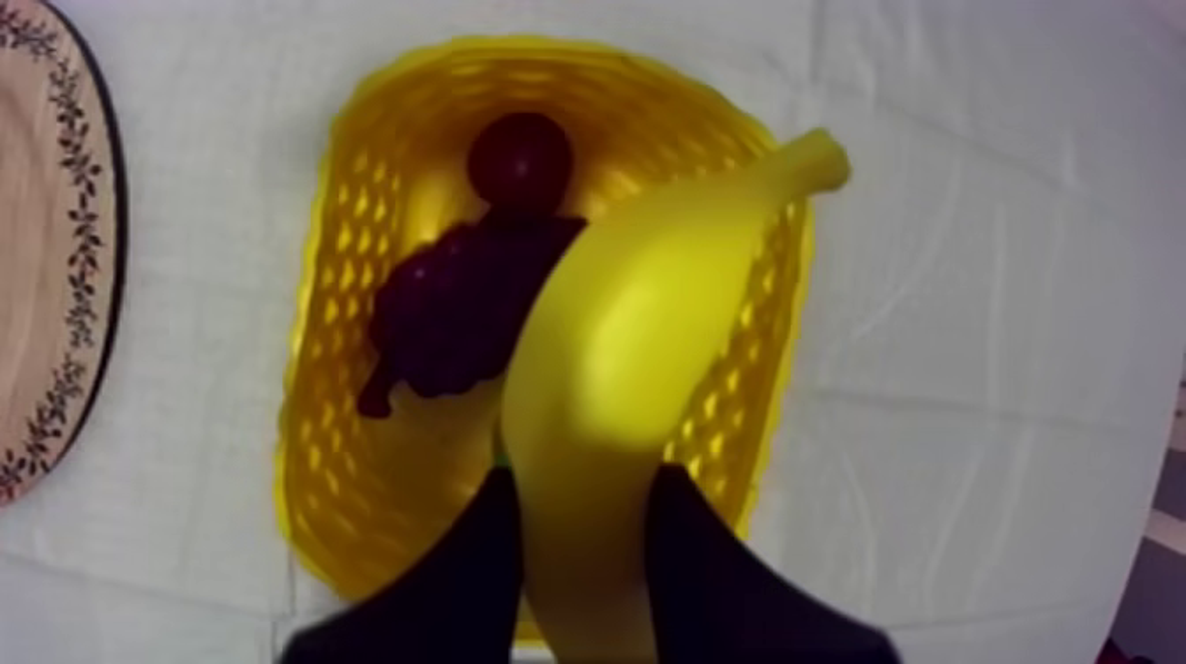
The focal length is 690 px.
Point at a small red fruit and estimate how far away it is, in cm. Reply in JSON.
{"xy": [517, 158], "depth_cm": 27.4}
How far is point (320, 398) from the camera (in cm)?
23.7
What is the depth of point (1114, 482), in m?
0.46
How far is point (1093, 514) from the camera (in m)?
0.46
